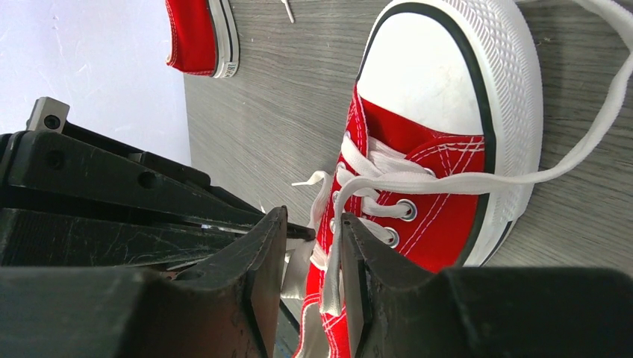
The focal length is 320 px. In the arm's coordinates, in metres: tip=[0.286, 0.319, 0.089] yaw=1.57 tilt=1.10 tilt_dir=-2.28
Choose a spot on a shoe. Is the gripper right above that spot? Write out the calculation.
Shoe: at (205, 42)
Where the gripper would land: (417, 191)
Error right in the image ≈ -0.244 m
Error up in the image ≈ 0.106 m
Image right, in the arm's axes = (cos(yaw), sin(yaw)) = (cos(1.57), sin(1.57)) = (0.001, 1.000)
Image up, in the arm's axes = (-sin(yaw), cos(yaw)) = (-1.000, 0.001)
Move = error right × image right + error up × image up = -0.244 × (0.001, 1.000) + 0.106 × (-1.000, 0.001) = (-0.106, -0.244) m
Goal = tip + move = (0.286, 0.319) + (-0.106, -0.244) = (0.180, 0.075) m
Distance to move = √((-0.106)² + (-0.244)²) = 0.266 m
Lined up (within 0.02 m)? 0.266 ≥ 0.02, so no
